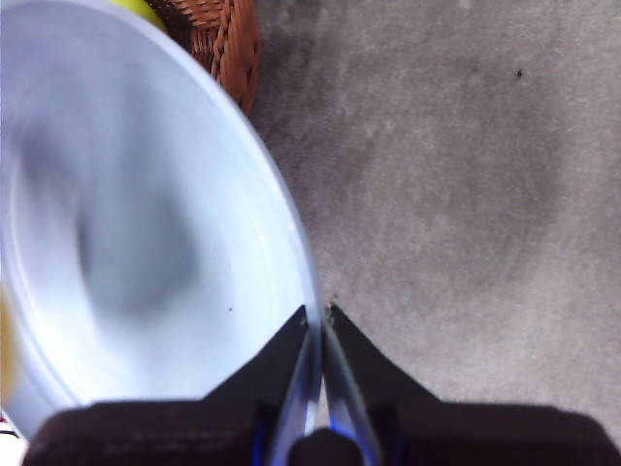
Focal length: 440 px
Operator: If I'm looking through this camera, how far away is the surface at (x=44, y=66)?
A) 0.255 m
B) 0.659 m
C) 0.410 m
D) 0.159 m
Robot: D
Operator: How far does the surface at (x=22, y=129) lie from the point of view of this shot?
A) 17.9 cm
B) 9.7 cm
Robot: A
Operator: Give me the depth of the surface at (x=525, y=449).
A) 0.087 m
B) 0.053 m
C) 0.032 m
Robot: B
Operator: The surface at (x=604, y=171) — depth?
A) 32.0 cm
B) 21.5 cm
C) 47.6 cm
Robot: B
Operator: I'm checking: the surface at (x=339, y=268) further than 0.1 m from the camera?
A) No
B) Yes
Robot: B
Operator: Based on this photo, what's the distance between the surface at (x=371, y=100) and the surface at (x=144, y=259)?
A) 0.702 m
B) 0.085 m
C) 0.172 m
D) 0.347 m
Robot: C
